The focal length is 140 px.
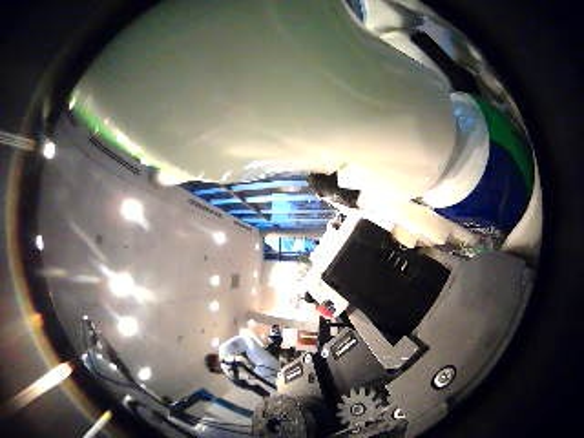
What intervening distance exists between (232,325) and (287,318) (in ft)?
7.54

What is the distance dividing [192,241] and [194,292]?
1456 millimetres

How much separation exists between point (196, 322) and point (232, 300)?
1.80m

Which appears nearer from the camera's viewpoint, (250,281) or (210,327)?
(210,327)

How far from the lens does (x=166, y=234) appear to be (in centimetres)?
258.5

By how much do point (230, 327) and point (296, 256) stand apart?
417.9 cm

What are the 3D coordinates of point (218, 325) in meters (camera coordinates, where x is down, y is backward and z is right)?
(3.718, -3.541, -2.466)

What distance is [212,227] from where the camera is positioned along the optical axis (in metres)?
4.18

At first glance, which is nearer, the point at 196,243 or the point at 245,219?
the point at 196,243

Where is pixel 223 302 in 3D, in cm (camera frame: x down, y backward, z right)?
(301.1, -406.2, -235.5)

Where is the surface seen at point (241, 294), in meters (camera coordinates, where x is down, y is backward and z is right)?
(3.248, -5.062, -2.026)

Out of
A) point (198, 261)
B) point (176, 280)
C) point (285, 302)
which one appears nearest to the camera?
point (176, 280)

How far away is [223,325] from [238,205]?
14.541 feet

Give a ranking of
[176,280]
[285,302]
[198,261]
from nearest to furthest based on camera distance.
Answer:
[176,280], [198,261], [285,302]

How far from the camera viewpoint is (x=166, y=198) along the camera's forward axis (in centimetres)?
264.1

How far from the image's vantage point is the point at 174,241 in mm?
2767

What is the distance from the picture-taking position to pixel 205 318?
3.15 m

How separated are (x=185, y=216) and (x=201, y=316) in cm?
298.6

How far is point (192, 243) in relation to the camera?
3.33 m

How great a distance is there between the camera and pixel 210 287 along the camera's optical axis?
3691 mm

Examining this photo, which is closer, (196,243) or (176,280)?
(176,280)

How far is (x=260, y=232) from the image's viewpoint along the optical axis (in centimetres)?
675.9

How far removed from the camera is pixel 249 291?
218.97 inches
